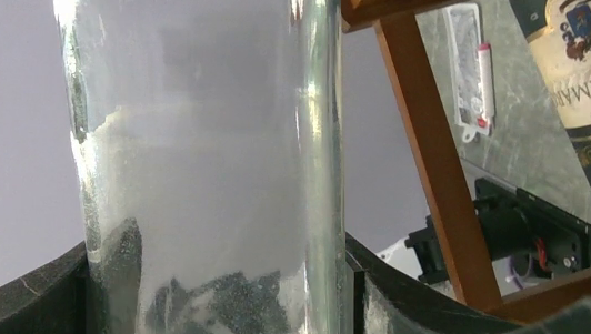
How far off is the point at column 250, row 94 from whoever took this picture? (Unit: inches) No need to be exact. About 3 in
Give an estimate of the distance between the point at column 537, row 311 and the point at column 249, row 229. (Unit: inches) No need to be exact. About 10 in
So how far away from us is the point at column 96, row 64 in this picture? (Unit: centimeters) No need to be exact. About 8 cm
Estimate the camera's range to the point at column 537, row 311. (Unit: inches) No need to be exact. About 11 in
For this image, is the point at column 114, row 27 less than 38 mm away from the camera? No
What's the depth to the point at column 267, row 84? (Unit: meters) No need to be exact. About 0.09 m
